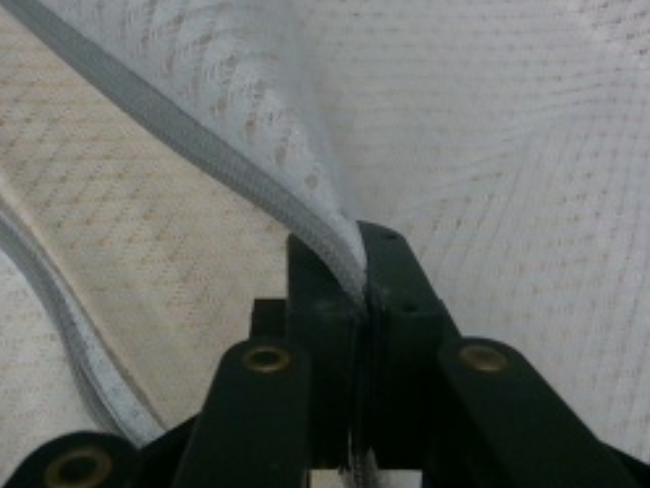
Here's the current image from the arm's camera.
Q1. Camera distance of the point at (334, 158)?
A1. 17.0 cm.

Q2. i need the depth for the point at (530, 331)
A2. 16.8 cm.

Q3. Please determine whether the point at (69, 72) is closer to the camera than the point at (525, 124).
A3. Yes.

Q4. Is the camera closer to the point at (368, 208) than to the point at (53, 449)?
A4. No.

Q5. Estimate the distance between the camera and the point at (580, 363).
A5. 16.9 cm.

